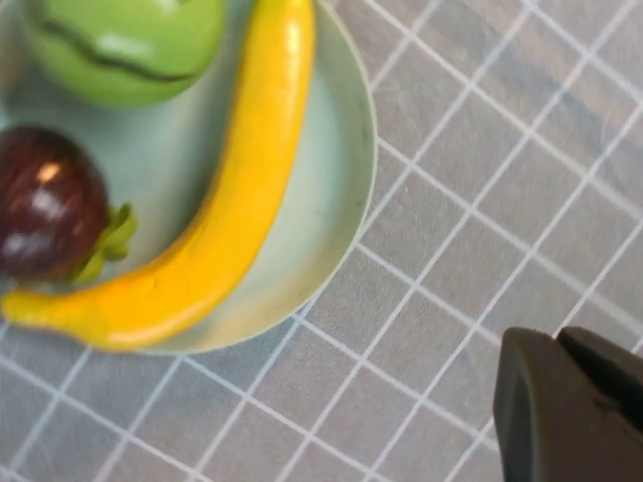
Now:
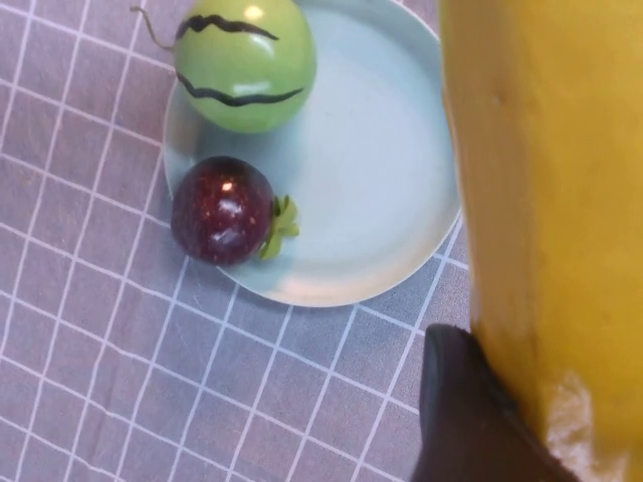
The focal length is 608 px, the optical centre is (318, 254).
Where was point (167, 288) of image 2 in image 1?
out of view
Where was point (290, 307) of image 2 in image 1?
[89, 347]
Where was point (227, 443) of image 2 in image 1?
out of view
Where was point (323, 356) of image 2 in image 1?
[122, 414]
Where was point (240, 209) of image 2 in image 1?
[62, 209]
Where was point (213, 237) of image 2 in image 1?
[14, 239]
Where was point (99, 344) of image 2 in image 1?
out of view
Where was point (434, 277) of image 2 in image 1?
[283, 338]
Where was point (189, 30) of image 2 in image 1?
out of view
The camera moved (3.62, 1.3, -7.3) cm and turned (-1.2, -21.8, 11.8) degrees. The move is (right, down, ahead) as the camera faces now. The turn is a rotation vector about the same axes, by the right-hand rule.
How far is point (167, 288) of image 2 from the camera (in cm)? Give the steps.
Match in image 1: out of view, so can't triangulate
Depth by eye ≈ 41.1 cm
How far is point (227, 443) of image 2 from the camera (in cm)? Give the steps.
Match in image 1: out of view, so can't triangulate
Depth by eye ≈ 41.6 cm
